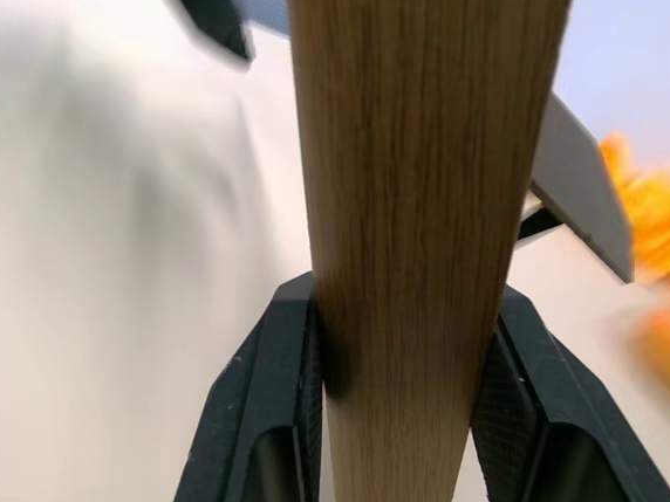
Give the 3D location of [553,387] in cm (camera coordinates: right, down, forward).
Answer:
(2.9, 1.8, 6.1)

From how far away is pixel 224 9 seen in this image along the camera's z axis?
21.5cm

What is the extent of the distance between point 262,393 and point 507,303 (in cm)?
4.3

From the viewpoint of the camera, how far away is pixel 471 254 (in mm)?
62

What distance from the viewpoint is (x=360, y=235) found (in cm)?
6.2

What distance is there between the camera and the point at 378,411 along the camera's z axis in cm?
8.0

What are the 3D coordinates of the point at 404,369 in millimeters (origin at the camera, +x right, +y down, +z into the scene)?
(11, 19, 73)

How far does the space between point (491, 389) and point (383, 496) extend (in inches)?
1.70

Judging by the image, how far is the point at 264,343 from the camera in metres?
0.07

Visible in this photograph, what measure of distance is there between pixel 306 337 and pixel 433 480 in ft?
0.16

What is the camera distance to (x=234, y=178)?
0.31 metres

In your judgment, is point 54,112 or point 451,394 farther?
point 54,112

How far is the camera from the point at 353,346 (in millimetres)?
73

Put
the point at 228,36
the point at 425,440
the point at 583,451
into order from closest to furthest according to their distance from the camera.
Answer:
the point at 583,451 → the point at 425,440 → the point at 228,36

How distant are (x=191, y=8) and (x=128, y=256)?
120 millimetres

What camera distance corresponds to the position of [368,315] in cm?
6.8

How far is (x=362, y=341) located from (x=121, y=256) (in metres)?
0.18

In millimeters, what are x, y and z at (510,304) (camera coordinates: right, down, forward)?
(29, 9, 77)

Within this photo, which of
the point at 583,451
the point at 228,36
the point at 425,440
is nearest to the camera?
the point at 583,451

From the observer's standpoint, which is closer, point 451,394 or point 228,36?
point 451,394

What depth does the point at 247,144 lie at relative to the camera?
34.6 centimetres

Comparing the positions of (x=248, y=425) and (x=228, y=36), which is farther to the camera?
(x=228, y=36)

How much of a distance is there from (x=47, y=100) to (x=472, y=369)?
1.005 ft
